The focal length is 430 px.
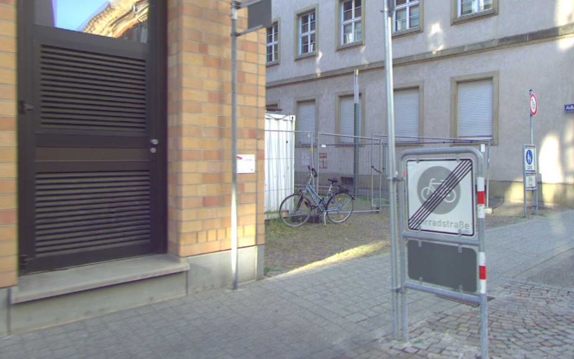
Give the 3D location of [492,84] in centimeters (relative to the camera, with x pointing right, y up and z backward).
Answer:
(701, 311, -1459)

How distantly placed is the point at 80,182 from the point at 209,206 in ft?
4.38

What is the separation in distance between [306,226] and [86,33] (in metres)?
5.78

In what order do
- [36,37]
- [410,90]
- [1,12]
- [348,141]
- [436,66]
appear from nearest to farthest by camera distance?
[1,12] < [36,37] < [436,66] < [410,90] < [348,141]

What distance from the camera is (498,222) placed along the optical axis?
9759 millimetres

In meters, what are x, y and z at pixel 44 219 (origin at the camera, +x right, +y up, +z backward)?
(-2.30, -0.37, -4.16)

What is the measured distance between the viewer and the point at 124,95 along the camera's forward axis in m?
4.55

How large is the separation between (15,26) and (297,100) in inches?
712

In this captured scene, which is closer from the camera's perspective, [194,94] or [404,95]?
[194,94]

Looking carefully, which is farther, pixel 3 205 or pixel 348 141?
pixel 348 141

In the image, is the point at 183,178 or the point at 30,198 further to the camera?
the point at 183,178

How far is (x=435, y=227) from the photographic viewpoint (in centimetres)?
891

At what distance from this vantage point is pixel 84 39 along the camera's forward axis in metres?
4.21

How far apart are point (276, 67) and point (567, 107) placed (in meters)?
13.9

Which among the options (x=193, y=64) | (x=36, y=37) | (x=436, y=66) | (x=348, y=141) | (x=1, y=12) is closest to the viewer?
(x=1, y=12)

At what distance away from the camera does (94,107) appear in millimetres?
4392

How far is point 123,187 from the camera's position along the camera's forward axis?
4.61m

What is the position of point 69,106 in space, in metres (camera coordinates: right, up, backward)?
(-2.13, 0.69, -4.24)

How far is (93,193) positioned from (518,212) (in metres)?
10.8

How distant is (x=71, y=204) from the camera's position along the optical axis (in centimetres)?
431

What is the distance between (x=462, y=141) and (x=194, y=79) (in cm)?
1275

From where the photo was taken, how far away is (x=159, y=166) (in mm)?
4829

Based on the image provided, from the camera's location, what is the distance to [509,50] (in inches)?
548
